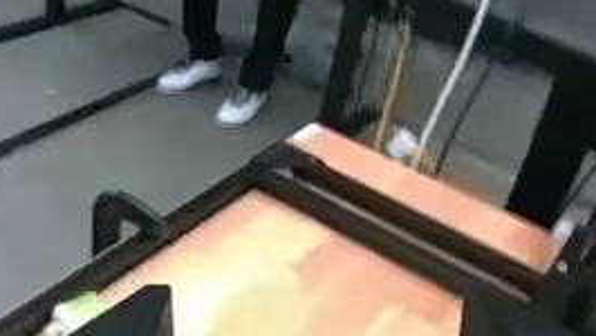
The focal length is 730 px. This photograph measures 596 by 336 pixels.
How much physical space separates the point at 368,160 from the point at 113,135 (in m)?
1.69

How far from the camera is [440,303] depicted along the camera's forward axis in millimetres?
692

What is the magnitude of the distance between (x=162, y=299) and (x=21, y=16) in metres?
3.22

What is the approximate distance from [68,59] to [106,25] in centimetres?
38.3

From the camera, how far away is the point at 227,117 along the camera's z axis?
2591mm

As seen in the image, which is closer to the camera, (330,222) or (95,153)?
(330,222)

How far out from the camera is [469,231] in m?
0.79

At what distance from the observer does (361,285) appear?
0.69m

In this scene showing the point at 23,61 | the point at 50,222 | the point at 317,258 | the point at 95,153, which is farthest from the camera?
the point at 23,61

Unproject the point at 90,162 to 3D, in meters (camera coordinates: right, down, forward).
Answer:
(-0.659, -0.017, 2.261)

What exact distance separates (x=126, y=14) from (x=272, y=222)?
9.015ft

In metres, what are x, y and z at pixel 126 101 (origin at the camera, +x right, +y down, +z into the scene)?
(-0.629, -0.240, 2.620)

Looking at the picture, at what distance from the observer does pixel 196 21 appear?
2715 millimetres

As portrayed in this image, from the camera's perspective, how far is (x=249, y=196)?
2.568ft

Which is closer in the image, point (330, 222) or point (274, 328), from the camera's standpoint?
point (274, 328)

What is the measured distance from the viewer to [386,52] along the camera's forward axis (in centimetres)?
277.6

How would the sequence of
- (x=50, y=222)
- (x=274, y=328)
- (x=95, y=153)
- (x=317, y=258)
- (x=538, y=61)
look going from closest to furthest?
1. (x=274, y=328)
2. (x=317, y=258)
3. (x=538, y=61)
4. (x=50, y=222)
5. (x=95, y=153)

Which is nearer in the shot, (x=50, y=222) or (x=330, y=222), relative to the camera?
(x=330, y=222)

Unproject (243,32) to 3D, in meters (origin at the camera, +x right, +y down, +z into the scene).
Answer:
(-0.240, -0.577, 3.112)

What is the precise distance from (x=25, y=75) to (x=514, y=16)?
2.09 meters

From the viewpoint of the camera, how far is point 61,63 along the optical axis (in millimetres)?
2777

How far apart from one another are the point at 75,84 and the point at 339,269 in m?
2.18

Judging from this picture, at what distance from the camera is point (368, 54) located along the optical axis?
8.461 ft
